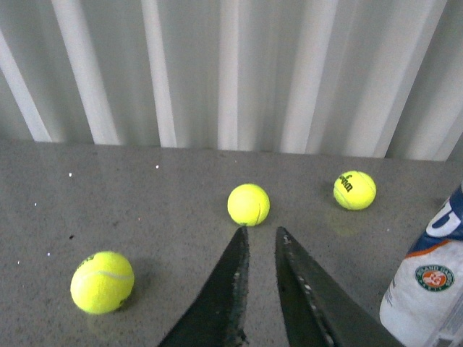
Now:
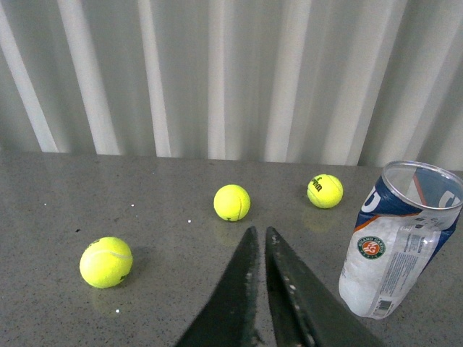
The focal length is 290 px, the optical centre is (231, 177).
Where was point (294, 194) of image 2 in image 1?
[317, 192]
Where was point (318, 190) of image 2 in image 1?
[348, 190]
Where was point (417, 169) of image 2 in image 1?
out of view
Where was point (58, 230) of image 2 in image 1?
[50, 236]
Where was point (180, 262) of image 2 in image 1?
[190, 278]
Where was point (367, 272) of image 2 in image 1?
[426, 305]
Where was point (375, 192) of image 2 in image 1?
[450, 212]
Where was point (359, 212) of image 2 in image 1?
[423, 235]
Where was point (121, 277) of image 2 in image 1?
[121, 301]
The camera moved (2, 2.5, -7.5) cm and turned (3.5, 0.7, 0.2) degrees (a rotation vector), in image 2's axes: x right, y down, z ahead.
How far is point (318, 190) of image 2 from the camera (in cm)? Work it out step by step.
In image 1: (348, 190)
Lens distortion: small
Without the rotation = (348, 190) rotated by (-3.5, -0.7, -0.2) degrees = (344, 207)
Parallax in x = 344 - 318 = 26 px
Pixels from centre = 344 - 231 = 113 px
Depth = (focal length * move right - pixels from centre * move ahead) / parallax = (290 * 2 - 113 * (-7.5)) / 26 = (580 - (-847.5)) / 26 = 1427.5 / 26 = 54.9 cm
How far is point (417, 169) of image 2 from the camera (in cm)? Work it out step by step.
In image 1: out of view, so can't triangulate
Depth ≈ 31.4 cm
